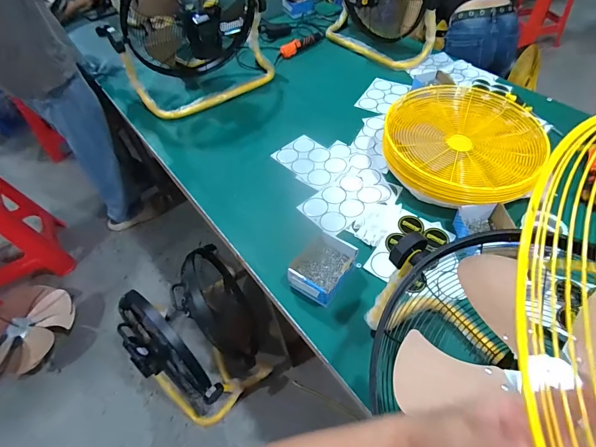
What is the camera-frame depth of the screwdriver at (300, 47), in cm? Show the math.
Edges: (279, 55), (322, 33)
Actual size across the view ≈ 20.7 cm
Size in pixels = √((322 - 279)² + (55 - 33)²) = 48 px
Focal length ≈ 340 px
Depth = focal length · actual size / size in pixels = 340 · 20.7 / 48 = 146.6 cm
